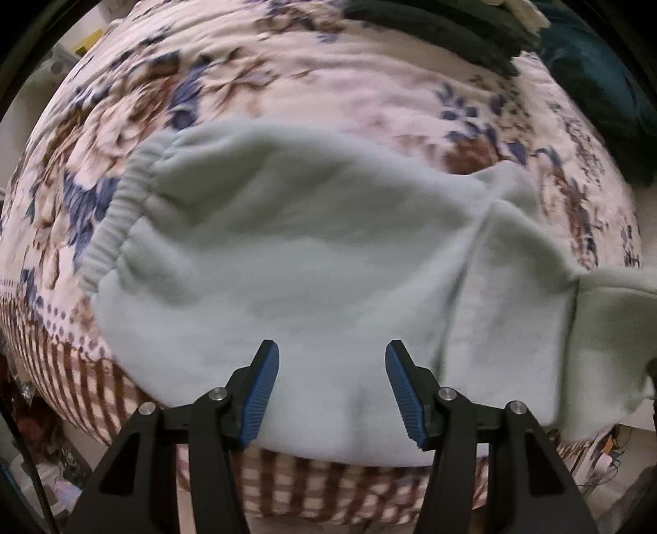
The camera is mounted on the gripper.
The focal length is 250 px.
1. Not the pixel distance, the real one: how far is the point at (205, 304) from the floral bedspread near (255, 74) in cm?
23.9
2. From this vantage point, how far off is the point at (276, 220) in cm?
16.2
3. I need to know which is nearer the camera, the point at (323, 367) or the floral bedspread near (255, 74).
point at (323, 367)
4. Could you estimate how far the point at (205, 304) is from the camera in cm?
15.3
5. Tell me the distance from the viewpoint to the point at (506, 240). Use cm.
16.6
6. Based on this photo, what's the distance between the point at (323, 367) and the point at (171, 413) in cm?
10.4
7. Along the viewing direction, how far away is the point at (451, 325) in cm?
16.7
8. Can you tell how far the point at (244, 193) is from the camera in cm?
15.6
